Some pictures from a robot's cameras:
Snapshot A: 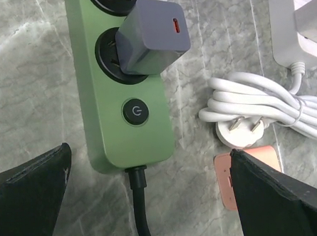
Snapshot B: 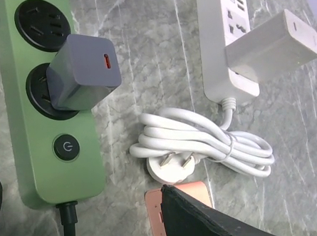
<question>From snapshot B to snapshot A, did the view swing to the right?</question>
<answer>no</answer>
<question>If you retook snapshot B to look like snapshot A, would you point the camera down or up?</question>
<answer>down</answer>
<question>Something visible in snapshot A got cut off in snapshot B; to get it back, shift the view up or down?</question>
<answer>down</answer>
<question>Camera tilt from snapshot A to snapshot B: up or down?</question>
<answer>up</answer>
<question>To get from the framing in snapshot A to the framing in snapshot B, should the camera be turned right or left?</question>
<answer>right</answer>
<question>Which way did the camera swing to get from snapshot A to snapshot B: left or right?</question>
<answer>right</answer>
